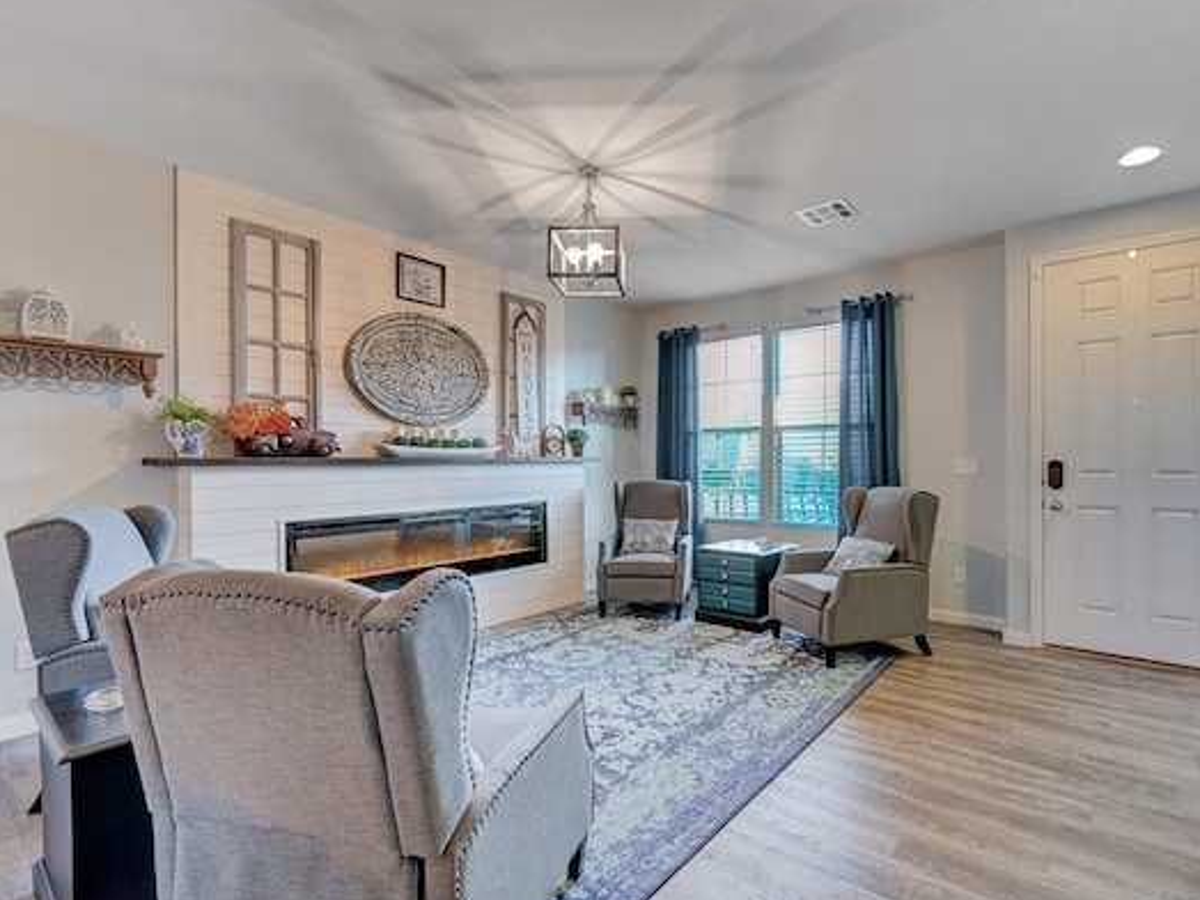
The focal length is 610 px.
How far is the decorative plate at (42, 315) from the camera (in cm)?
264.3
